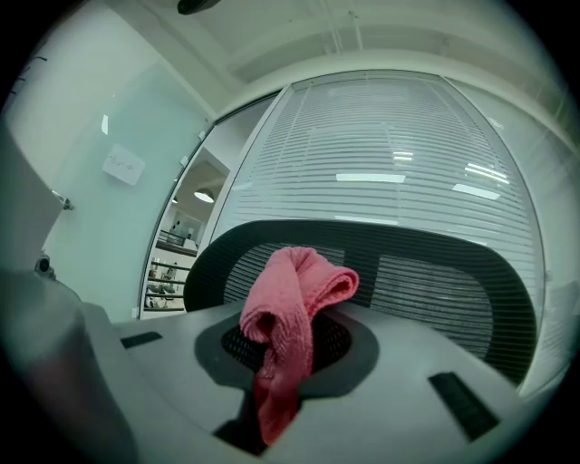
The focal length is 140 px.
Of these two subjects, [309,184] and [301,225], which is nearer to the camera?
[301,225]

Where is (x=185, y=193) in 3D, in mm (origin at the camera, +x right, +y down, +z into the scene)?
(-2888, -990, 3161)

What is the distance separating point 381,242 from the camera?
0.384 ft

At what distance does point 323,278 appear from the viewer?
8.0cm

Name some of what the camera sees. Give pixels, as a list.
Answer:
- headrest [435, 272]
- pink cloth [290, 317]

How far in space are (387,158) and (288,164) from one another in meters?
0.310

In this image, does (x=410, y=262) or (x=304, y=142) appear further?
(x=304, y=142)

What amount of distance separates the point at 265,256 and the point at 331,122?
0.572m

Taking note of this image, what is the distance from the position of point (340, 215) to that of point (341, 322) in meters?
0.286

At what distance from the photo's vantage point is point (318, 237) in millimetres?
142

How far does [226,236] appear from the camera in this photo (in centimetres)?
14.7

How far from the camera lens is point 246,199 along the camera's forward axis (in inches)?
17.98

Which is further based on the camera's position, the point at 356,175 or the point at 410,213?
the point at 356,175

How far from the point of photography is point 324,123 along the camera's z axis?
1.503ft

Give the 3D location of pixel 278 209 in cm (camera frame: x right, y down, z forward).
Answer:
(-3.4, -5.7, 39.2)

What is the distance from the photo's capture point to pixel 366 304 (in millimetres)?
110

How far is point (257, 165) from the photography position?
1.651ft

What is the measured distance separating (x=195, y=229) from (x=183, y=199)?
3.196 ft
